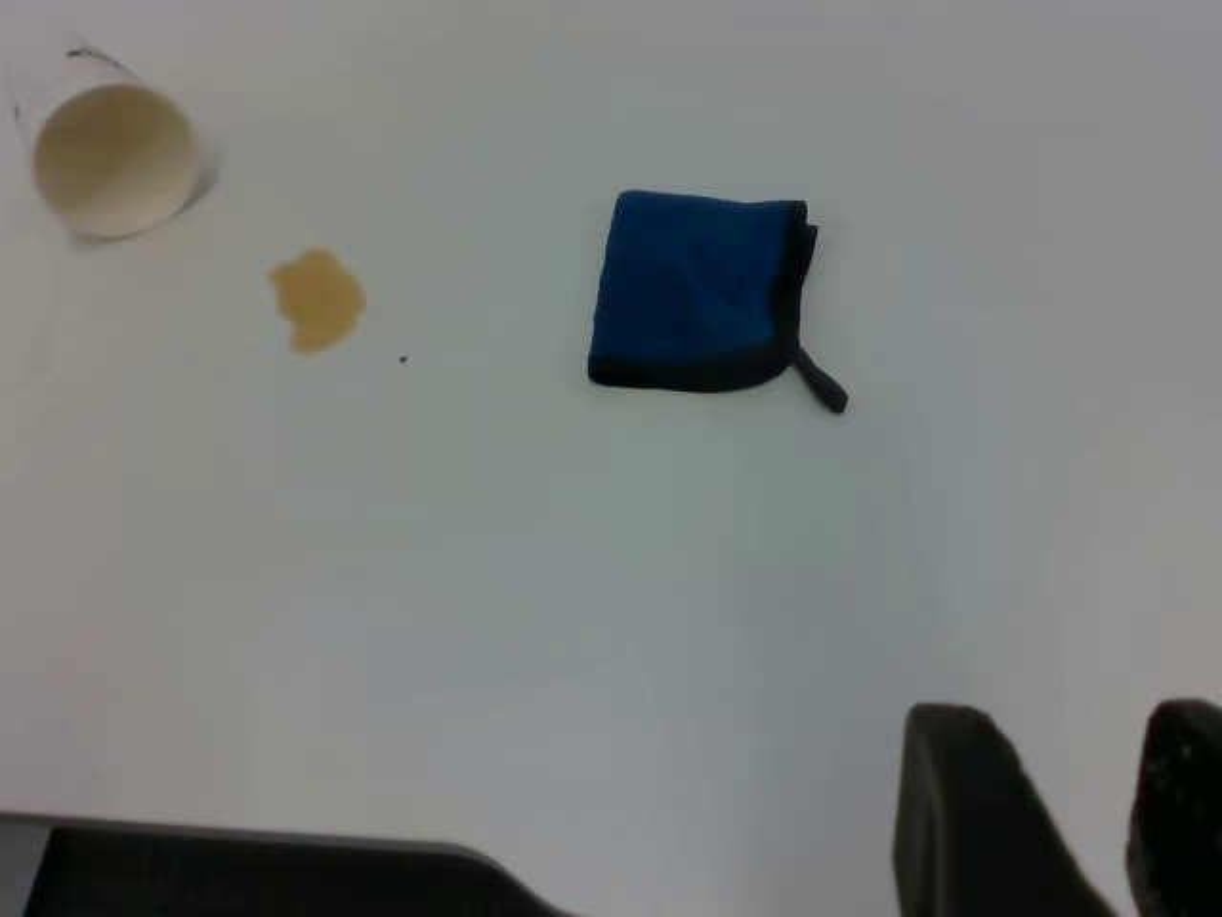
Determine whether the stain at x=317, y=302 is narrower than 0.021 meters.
No

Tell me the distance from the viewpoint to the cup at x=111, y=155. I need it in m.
I'd say 0.629 meters.

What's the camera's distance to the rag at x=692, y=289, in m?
It's 0.596 meters away.

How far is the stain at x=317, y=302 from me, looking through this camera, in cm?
It's about 61.6 centimeters away.

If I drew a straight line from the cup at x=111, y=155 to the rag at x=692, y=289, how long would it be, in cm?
It's about 32.0 centimeters.

